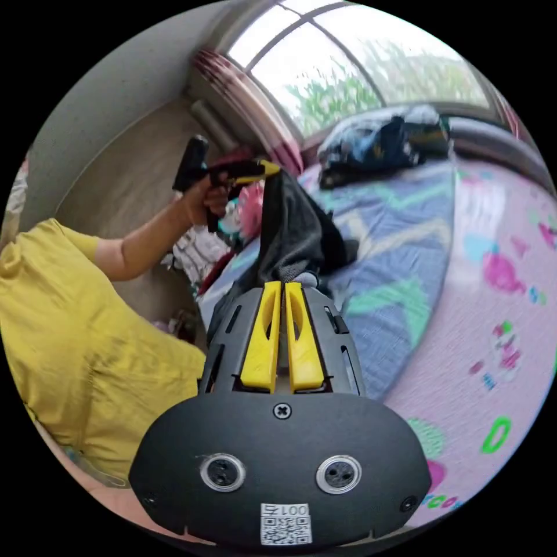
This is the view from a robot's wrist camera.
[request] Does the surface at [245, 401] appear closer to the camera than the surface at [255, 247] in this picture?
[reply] yes
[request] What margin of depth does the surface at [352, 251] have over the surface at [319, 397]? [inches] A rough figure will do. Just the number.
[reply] 14
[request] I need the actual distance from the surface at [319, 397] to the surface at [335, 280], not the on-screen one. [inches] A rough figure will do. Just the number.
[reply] 14
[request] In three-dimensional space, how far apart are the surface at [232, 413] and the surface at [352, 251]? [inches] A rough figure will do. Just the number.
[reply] 17
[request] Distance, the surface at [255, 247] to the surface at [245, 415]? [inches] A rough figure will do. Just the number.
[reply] 34
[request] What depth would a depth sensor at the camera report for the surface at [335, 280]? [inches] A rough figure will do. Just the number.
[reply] 15
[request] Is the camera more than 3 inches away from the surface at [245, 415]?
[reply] no
